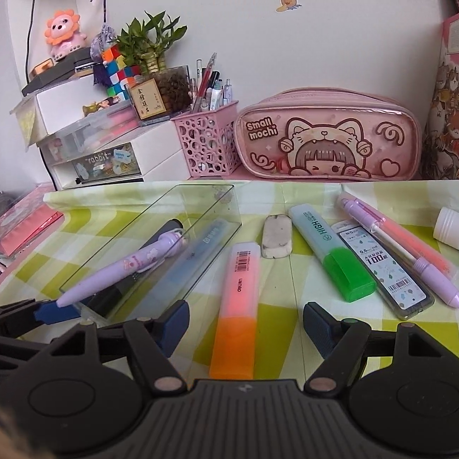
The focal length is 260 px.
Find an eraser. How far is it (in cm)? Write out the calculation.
Position in the image: (276, 237)
Opposite edges: (261, 236), (292, 236)
Apparent size = 292 - 261 = 31 px
Physical size: about 2.7 cm
Distance from the camera = focal length * physical size / apparent size = 260 * 2.7 / 31 = 22.6 cm
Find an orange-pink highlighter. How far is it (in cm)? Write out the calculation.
Position in the image: (237, 300)
Opposite edges: (219, 309), (257, 312)
Apparent size = sqrt((257 - 219)^2 + (312 - 309)^2) = 38 px
Physical size: about 2.5 cm
Distance from the camera = focal length * physical size / apparent size = 260 * 2.5 / 38 = 17.1 cm
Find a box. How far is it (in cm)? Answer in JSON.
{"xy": [172, 211], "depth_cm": 32.1}
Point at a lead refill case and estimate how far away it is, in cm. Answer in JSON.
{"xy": [387, 271], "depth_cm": 17.2}
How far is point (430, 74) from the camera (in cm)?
22.9
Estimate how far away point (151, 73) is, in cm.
30.1
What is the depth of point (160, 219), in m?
0.310
